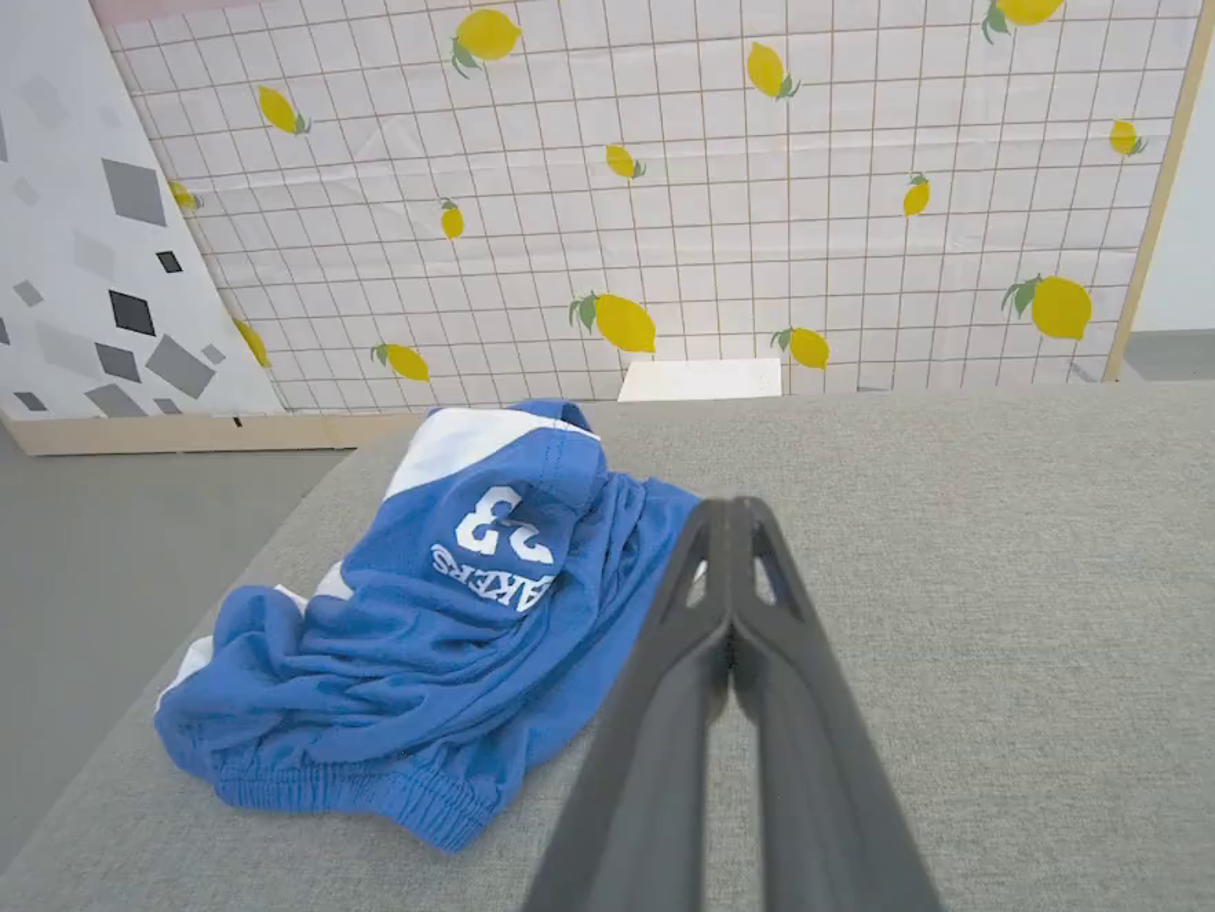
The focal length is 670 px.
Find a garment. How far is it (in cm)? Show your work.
Pixel: (378, 697)
Endpoints: (262, 808), (604, 456)
Apparent size = sqrt((604 - 262)^2 + (808 - 456)^2) = 491 px
Physical size: about 17.3 cm
Distance from the camera = focal length * physical size / apparent size = 670 * 17.3 / 491 = 23.6 cm
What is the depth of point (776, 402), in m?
0.44
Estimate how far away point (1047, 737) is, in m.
0.23
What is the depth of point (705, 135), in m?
0.78
